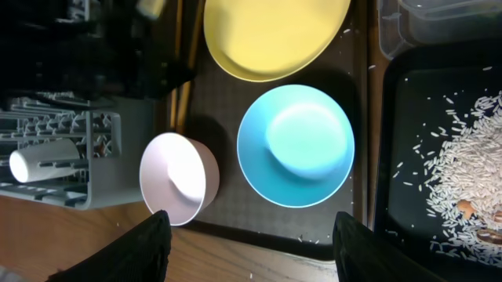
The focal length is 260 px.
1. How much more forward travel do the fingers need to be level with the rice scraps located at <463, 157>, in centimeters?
12.1 centimeters.
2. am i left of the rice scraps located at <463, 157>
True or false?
True.
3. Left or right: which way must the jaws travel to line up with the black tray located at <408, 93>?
The answer is right.
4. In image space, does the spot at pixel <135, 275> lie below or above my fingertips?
The spot at pixel <135, 275> appears below the fingertips in the 2D image.
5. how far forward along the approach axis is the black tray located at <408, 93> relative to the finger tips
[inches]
6.5 inches along the approach axis.
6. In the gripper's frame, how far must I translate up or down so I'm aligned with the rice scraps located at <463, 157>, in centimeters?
Move 3.2 centimeters down.
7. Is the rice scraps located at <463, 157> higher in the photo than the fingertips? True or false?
True.
